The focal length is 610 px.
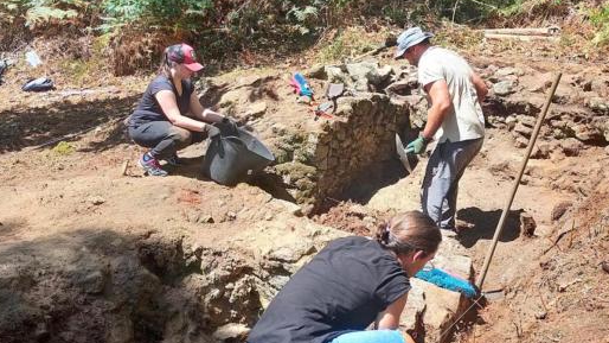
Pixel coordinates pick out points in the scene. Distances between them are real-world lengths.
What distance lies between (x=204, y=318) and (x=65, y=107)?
544cm

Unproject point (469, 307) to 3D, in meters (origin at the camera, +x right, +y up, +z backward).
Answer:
(1.18, -0.98, -4.34)

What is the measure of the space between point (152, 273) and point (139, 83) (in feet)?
18.9

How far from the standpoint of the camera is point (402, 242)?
2.85m

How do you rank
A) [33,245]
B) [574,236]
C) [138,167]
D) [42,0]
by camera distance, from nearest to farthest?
[33,245] < [574,236] < [138,167] < [42,0]

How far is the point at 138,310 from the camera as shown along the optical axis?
396 cm

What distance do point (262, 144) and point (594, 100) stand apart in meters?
4.02

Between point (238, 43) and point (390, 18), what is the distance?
2561 millimetres

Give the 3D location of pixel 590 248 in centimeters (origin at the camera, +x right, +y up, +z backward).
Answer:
(216, -58, -457)

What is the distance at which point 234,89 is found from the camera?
7.19m

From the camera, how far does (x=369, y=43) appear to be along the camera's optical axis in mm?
9340

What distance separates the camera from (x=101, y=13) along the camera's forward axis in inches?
428

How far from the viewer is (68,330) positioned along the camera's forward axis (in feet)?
11.6

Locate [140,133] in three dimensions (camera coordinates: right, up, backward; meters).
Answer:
(-1.44, 0.33, -5.41)

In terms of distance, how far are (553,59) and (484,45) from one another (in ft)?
3.79

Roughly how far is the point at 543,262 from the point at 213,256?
261cm

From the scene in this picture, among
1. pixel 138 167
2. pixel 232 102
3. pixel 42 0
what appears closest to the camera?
pixel 138 167

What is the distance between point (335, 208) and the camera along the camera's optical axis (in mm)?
6540

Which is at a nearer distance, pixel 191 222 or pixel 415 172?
pixel 191 222

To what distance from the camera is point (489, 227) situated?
6.14 meters

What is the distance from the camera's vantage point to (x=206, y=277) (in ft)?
14.0

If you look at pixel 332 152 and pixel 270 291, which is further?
pixel 332 152

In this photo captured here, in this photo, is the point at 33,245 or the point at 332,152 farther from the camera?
the point at 332,152
